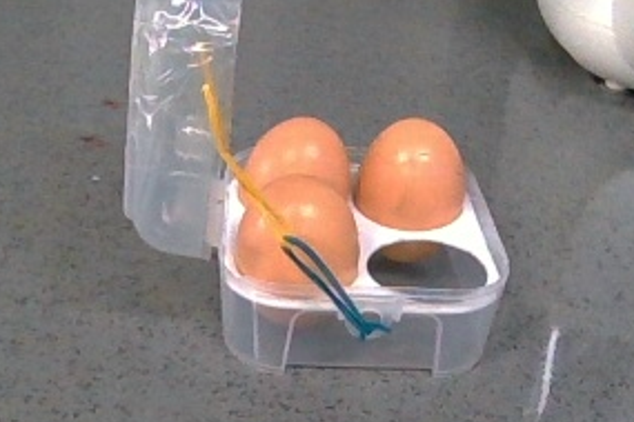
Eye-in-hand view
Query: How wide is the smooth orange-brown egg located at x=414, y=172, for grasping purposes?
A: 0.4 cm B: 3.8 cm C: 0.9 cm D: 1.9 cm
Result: B
